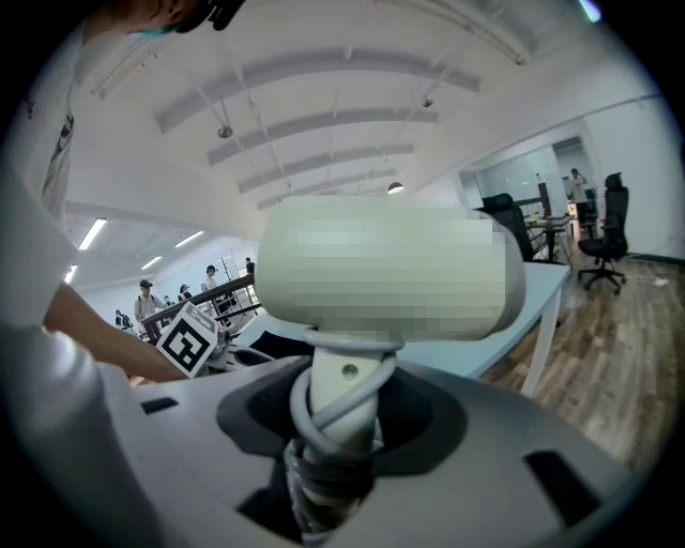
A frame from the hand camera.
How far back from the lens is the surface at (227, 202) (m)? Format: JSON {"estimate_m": 3.27}
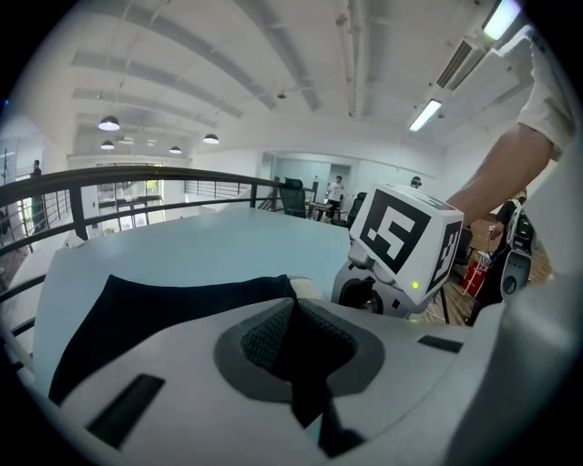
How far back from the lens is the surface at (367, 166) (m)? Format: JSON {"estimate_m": 3.59}
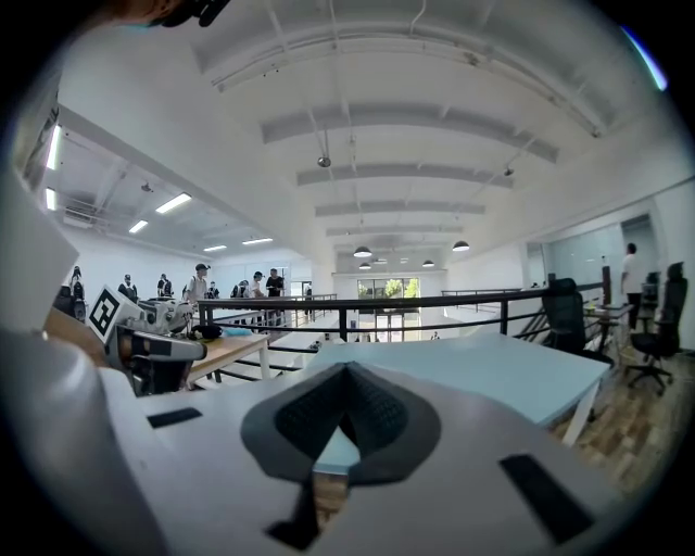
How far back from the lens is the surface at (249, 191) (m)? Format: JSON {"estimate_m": 2.03}
